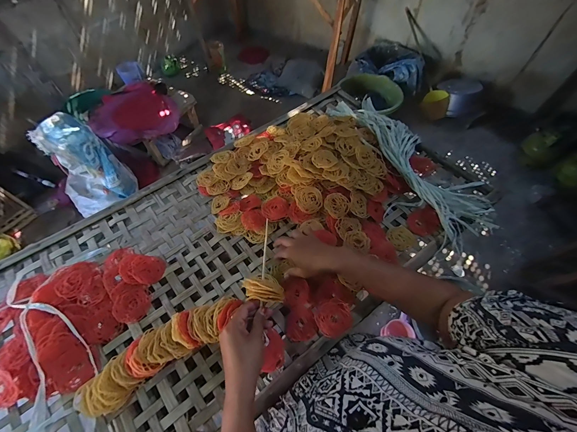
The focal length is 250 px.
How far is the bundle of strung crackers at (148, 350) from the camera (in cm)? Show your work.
Opposite edges: (77, 410), (238, 299)
Physical span: about 35.5 cm
Span in the image = sqrt((238 - 77)^2 + (410 - 299)^2) = 196 px
Distance = focal length * physical span / span in the image = 250 * 35.5 / 196 = 45.3 cm
